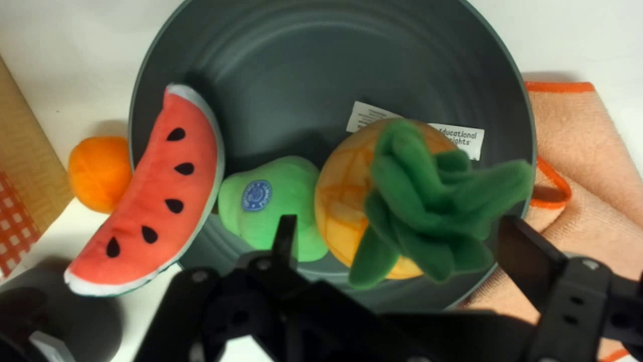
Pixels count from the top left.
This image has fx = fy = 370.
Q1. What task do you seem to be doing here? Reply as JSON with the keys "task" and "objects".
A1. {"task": "picking up or placing plush toys in a dark round dish", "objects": ["plush pineapple", "green plush toy", "plush watermelon slice"]}

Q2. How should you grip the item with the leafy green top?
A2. Close your fingers gently around its rounded yellow-orange body, since it is soft and squashes easily.

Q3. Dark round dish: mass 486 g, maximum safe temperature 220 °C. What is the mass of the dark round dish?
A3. 486 g

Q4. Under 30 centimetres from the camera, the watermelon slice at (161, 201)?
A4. yes

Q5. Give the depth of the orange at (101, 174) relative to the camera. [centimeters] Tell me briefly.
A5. Looks like 24.4 centimetres.

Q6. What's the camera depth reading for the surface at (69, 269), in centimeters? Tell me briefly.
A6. About 20.8 centimetres from the camera.

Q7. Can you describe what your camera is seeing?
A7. Looking down past my black gripper, I see a plush pineapple and a green plush toy in a dark round dish, a plush watermelon slice across its rim, a small orange object to the left and an orange-edged cloth to the right.

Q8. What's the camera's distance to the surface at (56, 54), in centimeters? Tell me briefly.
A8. Approximately 25.6 centimetres.

